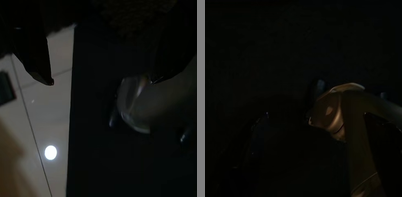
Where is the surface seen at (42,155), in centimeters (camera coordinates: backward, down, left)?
(-55.9, 20.0, 19.9)

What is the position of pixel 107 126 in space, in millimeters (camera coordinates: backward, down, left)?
(-598, 105, -32)

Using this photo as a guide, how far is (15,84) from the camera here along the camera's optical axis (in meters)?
0.620

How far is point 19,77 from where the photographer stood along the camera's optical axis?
2.048 feet

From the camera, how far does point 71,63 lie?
649 mm

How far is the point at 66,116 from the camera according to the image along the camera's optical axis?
59.8cm

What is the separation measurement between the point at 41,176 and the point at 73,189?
0.394 ft

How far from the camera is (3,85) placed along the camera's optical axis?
61.0 centimetres

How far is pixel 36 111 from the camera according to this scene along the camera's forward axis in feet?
1.970

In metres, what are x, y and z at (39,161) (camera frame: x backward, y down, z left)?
(-0.556, 0.222, 0.207)

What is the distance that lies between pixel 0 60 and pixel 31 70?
67.3 centimetres

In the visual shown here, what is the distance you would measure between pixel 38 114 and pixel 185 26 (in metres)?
0.593

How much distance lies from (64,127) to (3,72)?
33.3cm

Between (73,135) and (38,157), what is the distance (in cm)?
14.8

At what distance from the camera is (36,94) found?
615mm

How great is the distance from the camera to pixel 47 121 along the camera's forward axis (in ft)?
1.942

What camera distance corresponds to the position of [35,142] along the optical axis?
1.872 feet
